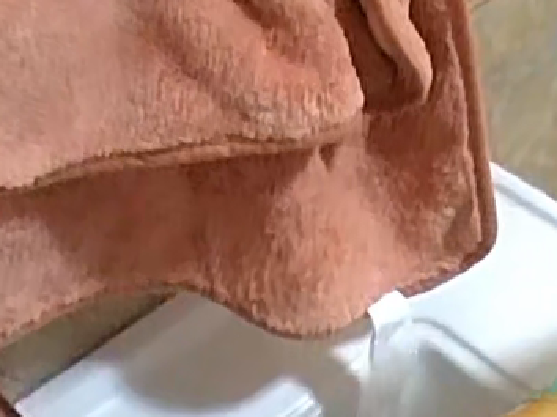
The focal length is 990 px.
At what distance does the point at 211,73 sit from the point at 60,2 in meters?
0.061

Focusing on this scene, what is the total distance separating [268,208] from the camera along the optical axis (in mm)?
474

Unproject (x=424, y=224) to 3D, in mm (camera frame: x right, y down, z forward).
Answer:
(81, 9, 546)

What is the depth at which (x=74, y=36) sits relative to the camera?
373mm

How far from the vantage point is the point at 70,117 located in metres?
0.392

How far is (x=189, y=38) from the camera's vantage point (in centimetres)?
38.2

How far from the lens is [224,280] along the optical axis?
519 mm

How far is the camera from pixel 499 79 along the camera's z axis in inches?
32.34

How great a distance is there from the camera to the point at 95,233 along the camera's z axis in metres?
0.513

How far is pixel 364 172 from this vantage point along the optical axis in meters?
0.548

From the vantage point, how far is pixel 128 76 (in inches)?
15.46

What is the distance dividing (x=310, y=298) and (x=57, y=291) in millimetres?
121

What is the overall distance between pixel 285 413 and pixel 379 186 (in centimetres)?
15.9

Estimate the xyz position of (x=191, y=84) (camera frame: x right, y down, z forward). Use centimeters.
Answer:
(-3.4, -4.9, 39.3)

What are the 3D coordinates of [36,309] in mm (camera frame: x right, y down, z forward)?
(-112, 47, 491)

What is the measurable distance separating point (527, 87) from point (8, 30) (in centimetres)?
57.8

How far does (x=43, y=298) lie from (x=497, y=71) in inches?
18.26
